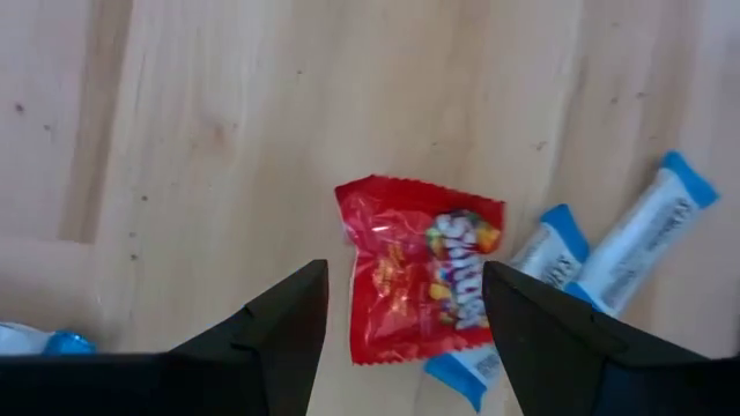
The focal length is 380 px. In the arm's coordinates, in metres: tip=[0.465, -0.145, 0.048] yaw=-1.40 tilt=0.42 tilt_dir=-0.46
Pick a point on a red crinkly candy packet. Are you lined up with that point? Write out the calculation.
Red crinkly candy packet: at (424, 227)
Where the gripper would land: (379, 261)
Gap right in the image ≈ 0.012 m
Gap up in the image ≈ 0.013 m
Image right, in the arm's axes = (cos(yaw), sin(yaw)) = (cos(-1.40), sin(-1.40)) = (0.170, -0.985)
Image up, in the arm's axes = (-sin(yaw), cos(yaw)) = (0.985, 0.170)
Move = gap right × image right + gap up × image up = 0.012 × (0.170, -0.985) + 0.013 × (0.985, 0.170) = (0.015, -0.010) m
New position = tip + move = (0.465, -0.145) + (0.015, -0.010) = (0.480, -0.155) m
Length of the move = √(0.015² + (-0.010)²) = 0.018 m
Lined up (within 0.02 m)? 0.018 < 0.02, so yes
